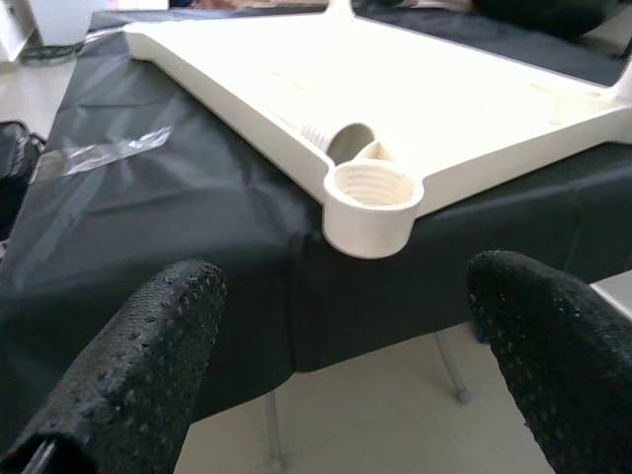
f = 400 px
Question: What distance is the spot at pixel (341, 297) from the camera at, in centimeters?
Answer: Estimated at 28 cm.

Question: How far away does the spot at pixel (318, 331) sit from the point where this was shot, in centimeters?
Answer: Somewhere near 29 cm.

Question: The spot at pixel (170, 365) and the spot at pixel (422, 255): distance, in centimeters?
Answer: approx 24 cm

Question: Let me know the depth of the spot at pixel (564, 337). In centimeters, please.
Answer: 7 cm, roughly.

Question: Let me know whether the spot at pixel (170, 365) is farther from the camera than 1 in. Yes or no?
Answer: Yes

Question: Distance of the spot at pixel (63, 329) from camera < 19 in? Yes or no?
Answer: Yes

